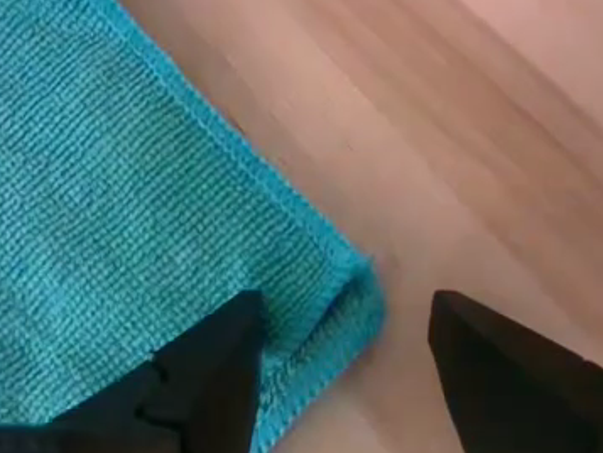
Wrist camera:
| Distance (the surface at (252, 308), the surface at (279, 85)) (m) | 0.046 |
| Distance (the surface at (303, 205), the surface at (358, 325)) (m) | 0.025 |
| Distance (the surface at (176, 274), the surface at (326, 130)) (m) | 0.041 |
